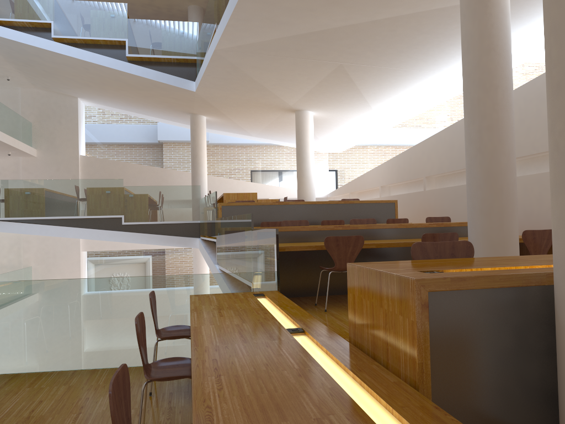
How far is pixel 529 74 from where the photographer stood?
21.6 ft

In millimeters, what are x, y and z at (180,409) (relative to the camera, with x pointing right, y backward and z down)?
(-664, -3176, 1284)

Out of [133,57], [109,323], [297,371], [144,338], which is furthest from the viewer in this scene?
[133,57]

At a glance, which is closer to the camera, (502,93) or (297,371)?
(297,371)

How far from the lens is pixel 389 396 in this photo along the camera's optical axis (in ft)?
5.34

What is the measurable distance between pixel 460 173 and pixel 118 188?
22.3 feet

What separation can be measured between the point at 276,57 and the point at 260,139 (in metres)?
7.97

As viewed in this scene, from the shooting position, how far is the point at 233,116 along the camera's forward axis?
41.8 ft

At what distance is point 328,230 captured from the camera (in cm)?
558

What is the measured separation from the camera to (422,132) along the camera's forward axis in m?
9.60

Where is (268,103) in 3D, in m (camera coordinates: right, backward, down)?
(-0.31, -11.07, -2.45)

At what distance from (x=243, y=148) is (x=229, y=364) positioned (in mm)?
13814

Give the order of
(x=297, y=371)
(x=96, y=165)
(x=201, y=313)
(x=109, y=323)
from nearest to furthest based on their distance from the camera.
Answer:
(x=297, y=371) → (x=201, y=313) → (x=109, y=323) → (x=96, y=165)

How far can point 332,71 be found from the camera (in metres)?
8.33

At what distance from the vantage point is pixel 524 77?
6.68m

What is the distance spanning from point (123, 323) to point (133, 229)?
6.71m

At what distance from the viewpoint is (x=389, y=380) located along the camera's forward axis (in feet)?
5.90

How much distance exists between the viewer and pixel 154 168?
48.5 ft

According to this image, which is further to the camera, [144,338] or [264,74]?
[264,74]

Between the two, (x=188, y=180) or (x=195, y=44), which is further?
(x=188, y=180)

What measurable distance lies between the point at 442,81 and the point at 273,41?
129 inches

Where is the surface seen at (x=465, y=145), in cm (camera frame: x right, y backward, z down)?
(170, -453, -62)

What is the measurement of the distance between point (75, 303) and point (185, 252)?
436 inches
